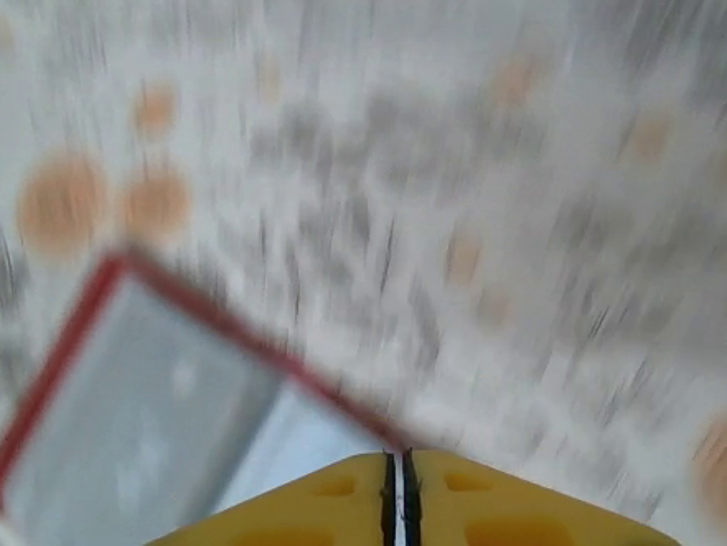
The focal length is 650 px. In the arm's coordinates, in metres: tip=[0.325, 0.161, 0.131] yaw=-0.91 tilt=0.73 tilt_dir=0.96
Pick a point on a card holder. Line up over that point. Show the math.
Card holder: pixel (140, 418)
Where the gripper would land: (489, 436)
Offset right in the image: about -0.116 m
Offset up in the image: about 0.006 m
Image right, in the arm's axes = (cos(yaw), sin(yaw)) = (cos(-0.91), sin(-0.91)) = (0.614, -0.790)
Image up, in the arm's axes = (-sin(yaw), cos(yaw)) = (0.790, 0.614)
Move = offset right * image right + offset up * image up = -0.116 * (0.614, -0.790) + 0.006 * (0.790, 0.614) = (-0.066, 0.095) m
Goal = tip + move = (0.325, 0.161) + (-0.066, 0.095) = (0.259, 0.256) m
Distance to move = sqrt((-0.066)^2 + 0.095^2) = 0.116 m
Lined up before the move (within 0.02 m)? 0.116 >= 0.02, so no
